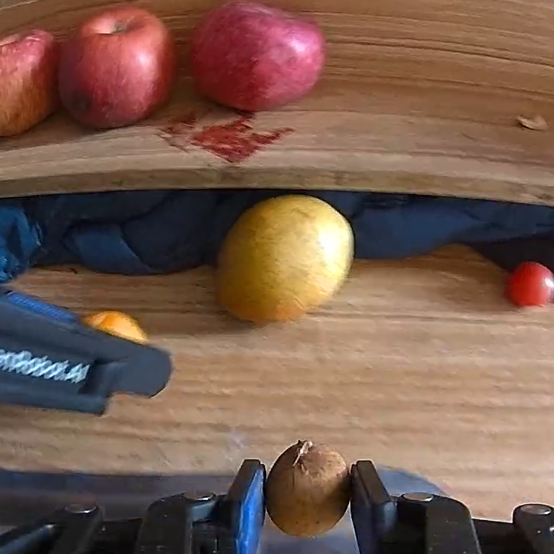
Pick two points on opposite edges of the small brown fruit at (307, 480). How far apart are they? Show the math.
Real size ≈ 2.5 cm
Edges: (307, 440), (307, 537)
Apparent size = 537 - 440 = 97 px
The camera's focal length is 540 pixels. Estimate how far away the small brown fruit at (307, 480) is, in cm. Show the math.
Depth = focal length · real size / apparent size = 540 · 2.5 / 97 = 13.9 cm
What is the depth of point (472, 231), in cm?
27.9
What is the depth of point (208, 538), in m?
0.100
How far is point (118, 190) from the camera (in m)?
0.243
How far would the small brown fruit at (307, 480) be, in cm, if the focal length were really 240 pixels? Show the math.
Depth = focal length · real size / apparent size = 240 · 2.5 / 97 = 6.2 cm
